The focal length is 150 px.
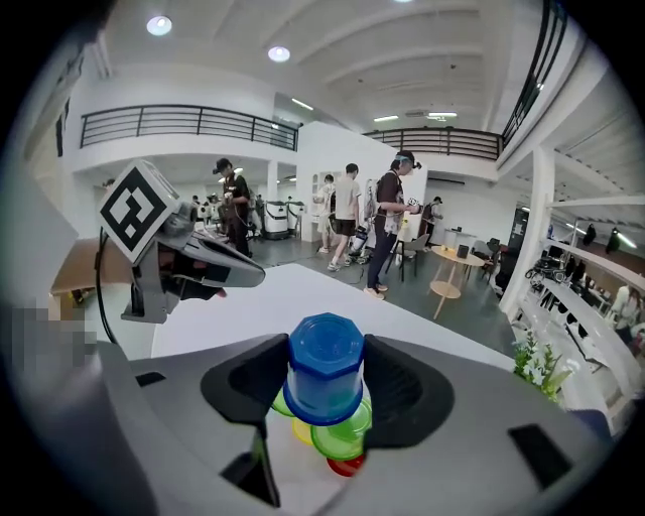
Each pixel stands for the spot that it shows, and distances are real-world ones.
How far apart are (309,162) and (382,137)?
103.71 inches

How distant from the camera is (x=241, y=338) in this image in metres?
0.34

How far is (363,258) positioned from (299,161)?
4.01 m

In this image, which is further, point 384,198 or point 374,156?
point 374,156

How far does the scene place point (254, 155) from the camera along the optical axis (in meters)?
3.86

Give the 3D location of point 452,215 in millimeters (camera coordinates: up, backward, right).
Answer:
(1473, -4190, 4202)

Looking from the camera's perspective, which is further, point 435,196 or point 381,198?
point 435,196

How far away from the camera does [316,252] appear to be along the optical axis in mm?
3571

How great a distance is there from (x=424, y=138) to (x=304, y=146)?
3.83m

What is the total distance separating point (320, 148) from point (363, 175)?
1.71m

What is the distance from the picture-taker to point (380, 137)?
4.20 m

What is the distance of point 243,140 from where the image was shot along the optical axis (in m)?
3.47

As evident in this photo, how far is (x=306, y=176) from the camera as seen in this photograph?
179.53 inches

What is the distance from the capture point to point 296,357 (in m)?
0.08

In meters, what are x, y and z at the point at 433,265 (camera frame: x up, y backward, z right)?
(-0.153, -3.107, 2.465)

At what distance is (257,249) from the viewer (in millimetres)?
3593

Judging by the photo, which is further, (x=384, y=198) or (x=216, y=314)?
(x=384, y=198)

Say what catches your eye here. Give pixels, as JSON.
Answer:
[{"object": "green cup", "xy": [341, 435]}, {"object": "bigger blue cup", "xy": [326, 368]}]
